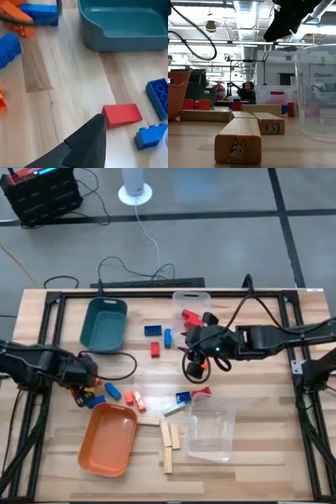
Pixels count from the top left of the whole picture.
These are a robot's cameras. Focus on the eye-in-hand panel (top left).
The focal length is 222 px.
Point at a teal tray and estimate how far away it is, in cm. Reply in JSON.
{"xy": [128, 12], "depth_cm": 48.0}
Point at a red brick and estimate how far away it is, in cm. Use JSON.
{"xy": [122, 115], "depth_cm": 32.9}
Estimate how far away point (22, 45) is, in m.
0.39
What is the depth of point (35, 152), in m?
0.29
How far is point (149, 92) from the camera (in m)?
0.37
